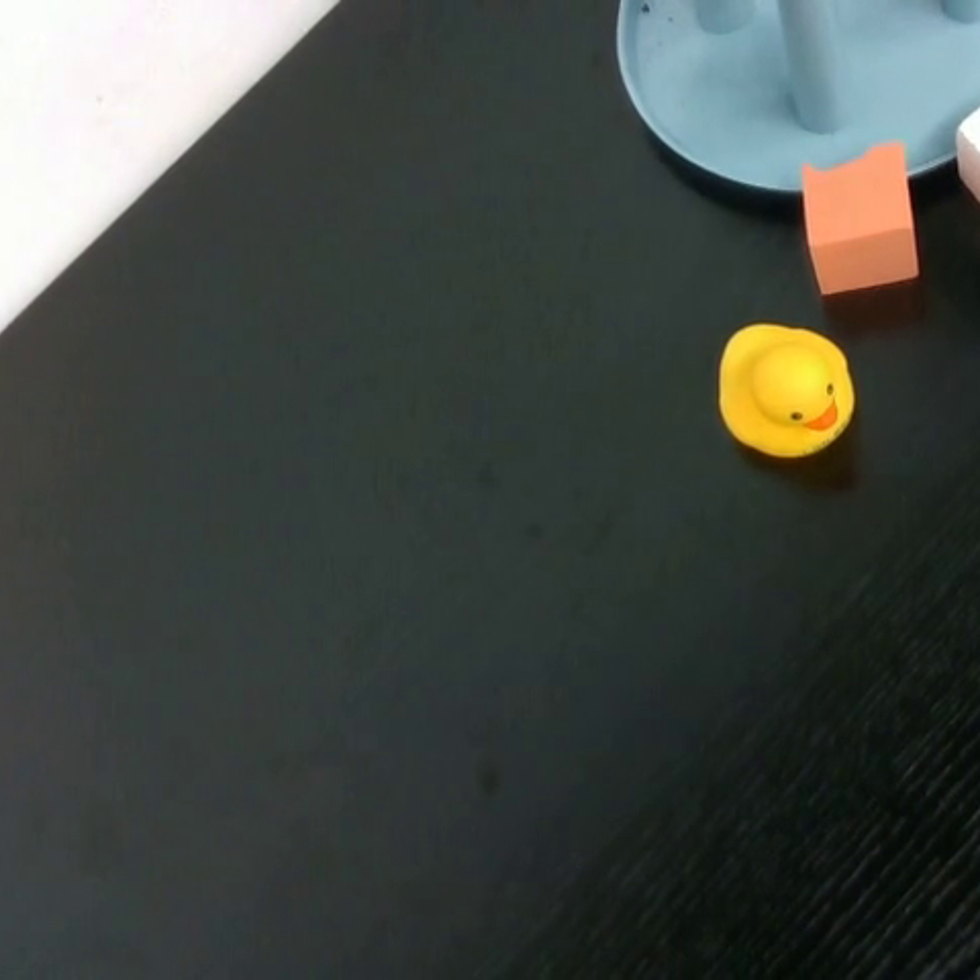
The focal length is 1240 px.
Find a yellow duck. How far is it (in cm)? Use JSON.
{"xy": [787, 386], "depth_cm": 44.5}
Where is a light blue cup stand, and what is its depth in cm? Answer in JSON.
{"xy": [754, 90], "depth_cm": 54.9}
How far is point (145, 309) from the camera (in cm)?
59.4
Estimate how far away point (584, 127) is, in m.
0.570
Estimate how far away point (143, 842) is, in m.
0.478
